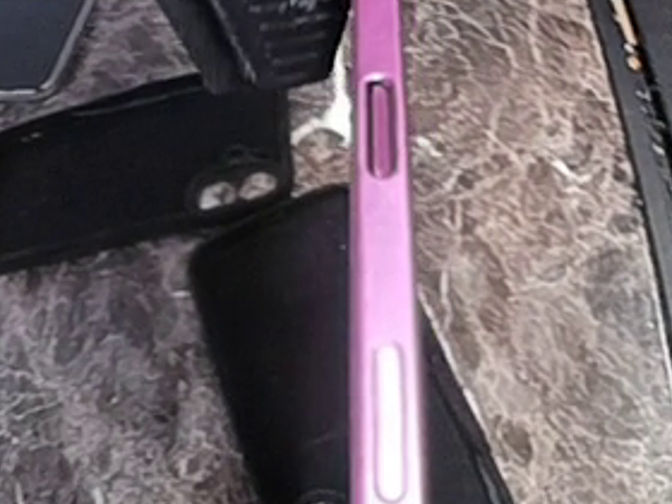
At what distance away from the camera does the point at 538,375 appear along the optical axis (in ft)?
0.884

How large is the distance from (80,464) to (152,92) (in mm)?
166

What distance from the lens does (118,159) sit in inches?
13.75

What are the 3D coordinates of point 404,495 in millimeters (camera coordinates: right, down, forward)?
(7, 24, 78)

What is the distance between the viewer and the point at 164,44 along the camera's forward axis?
384 millimetres

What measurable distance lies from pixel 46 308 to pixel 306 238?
113 millimetres

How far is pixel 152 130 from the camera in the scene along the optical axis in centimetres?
35.2

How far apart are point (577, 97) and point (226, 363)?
17.2 cm

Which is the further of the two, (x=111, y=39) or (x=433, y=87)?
(x=111, y=39)

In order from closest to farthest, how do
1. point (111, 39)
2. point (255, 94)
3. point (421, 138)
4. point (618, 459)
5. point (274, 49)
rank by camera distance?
point (274, 49)
point (618, 459)
point (421, 138)
point (255, 94)
point (111, 39)

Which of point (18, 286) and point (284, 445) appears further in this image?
point (18, 286)

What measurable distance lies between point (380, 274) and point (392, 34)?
0.127 feet

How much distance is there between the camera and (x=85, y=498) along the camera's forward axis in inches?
11.19

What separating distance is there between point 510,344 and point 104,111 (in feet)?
0.687

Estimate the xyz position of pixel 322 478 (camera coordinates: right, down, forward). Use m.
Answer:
(-0.005, 0.075, 0.267)

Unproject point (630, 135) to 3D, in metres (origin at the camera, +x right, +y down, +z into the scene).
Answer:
(0.114, -0.046, 0.305)

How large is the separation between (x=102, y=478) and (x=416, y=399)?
234 mm

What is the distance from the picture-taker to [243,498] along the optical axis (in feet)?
0.892

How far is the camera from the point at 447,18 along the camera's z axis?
35.2cm

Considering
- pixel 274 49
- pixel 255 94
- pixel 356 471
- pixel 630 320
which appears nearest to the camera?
pixel 356 471

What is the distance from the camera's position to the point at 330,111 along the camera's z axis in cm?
34.1

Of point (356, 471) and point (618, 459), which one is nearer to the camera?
point (356, 471)

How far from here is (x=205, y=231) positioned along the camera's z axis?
32.7 cm
